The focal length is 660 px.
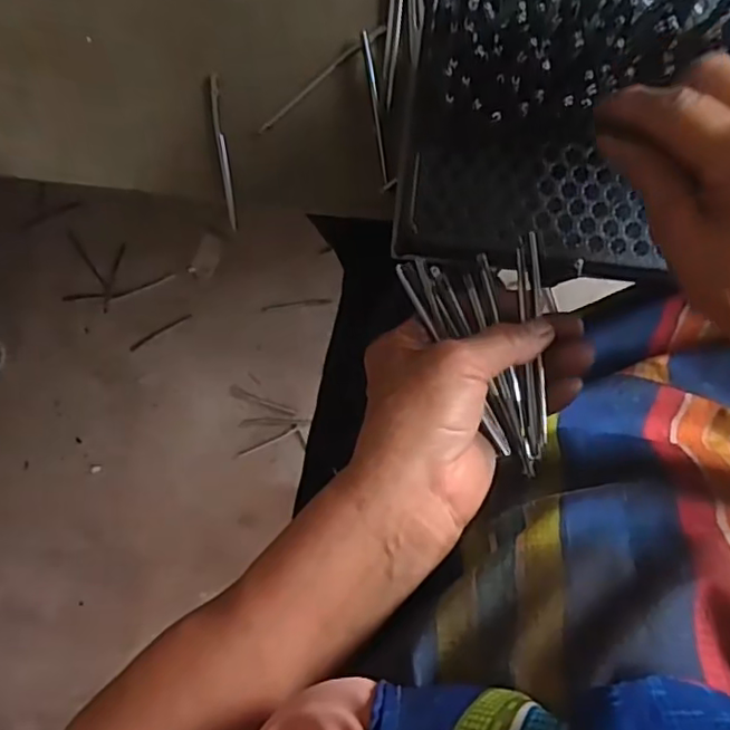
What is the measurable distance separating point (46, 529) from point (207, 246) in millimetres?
484

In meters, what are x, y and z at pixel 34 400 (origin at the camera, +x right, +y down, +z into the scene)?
(-0.484, 0.051, 0.971)

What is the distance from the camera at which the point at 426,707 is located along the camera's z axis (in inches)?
8.55

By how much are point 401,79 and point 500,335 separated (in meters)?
0.223

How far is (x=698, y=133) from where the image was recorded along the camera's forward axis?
9.61 inches

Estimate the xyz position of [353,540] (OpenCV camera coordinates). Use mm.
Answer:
(-5, 72, 272)

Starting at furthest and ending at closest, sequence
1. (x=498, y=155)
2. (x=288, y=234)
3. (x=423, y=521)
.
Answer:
(x=288, y=234) → (x=498, y=155) → (x=423, y=521)

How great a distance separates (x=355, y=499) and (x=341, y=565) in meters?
0.028

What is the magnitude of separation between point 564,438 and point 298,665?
19.0 centimetres

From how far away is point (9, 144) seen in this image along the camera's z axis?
0.450m

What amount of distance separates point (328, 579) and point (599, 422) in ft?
0.640

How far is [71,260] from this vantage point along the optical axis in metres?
0.975

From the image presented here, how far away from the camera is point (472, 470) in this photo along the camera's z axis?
0.957 ft

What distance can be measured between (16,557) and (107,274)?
0.444 m

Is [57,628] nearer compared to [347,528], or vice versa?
[347,528]

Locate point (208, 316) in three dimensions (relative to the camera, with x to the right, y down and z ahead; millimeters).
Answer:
(-229, -71, 971)

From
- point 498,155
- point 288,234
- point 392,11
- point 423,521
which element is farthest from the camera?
point 288,234

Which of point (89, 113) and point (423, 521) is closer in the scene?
point (423, 521)

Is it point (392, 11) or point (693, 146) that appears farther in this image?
point (392, 11)

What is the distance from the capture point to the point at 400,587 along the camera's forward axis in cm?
28.3

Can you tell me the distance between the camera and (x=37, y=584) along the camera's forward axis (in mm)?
988

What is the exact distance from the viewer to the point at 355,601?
0.911 feet

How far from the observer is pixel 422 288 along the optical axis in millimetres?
329
